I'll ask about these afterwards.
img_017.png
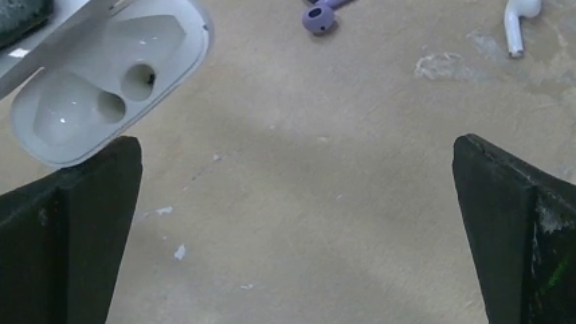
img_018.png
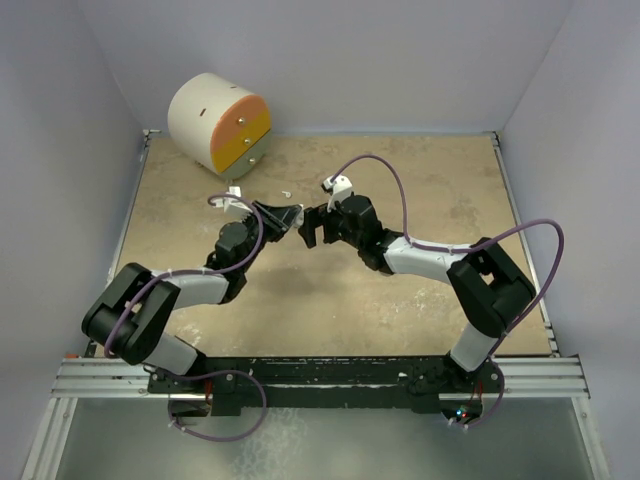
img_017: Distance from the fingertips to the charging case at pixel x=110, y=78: 0.059 m.
